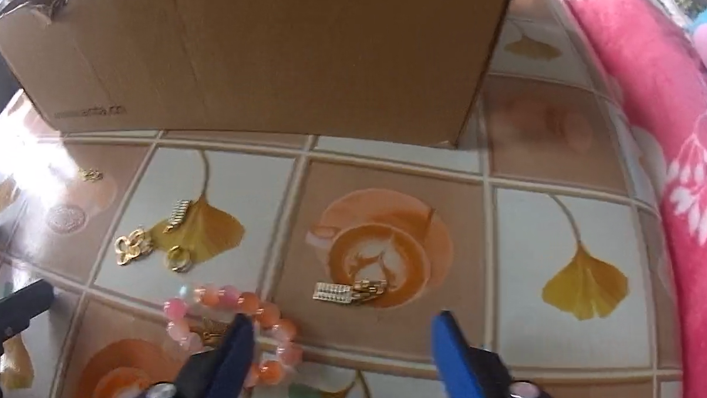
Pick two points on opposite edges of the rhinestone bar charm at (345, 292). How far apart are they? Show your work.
True size ≈ 3.1 cm
Opposite edges: (313, 294), (385, 291)
Size in pixels = √((385 - 313)² + (294 - 291)²) = 72 px
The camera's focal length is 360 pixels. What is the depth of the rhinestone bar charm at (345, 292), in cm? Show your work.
Depth = focal length · true size / size in pixels = 360 · 3.1 / 72 = 15.5 cm
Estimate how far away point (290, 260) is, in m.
0.161
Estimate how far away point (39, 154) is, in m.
0.201
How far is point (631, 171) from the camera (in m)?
0.183
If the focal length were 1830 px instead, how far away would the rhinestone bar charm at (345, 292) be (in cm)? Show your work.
Depth = focal length · true size / size in pixels = 1830 · 3.1 / 72 = 78.8 cm
